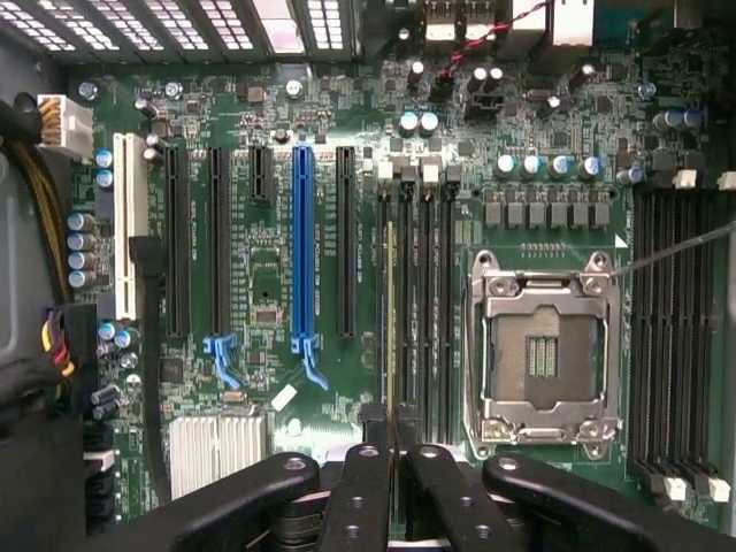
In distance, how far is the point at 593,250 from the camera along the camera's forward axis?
221 mm

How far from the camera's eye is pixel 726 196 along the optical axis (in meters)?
0.217

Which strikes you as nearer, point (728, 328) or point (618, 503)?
point (618, 503)

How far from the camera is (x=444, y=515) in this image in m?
0.081

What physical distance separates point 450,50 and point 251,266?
5.50 inches

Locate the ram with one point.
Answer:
(391, 334)

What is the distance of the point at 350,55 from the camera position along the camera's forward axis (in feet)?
0.700

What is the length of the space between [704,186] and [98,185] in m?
0.282

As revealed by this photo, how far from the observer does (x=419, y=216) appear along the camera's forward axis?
0.218 metres

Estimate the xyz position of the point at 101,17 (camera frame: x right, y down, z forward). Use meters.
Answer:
(-0.107, -0.106, 0.180)

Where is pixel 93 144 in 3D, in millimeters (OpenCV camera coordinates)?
(-134, -67, 220)

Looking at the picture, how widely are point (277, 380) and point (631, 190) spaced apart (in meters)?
0.197

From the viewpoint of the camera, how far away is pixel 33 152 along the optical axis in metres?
0.193

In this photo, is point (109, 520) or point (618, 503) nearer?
point (618, 503)

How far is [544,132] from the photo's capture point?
0.219 m

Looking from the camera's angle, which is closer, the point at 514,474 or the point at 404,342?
the point at 514,474

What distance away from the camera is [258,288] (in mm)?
223

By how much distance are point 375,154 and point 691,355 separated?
184 mm
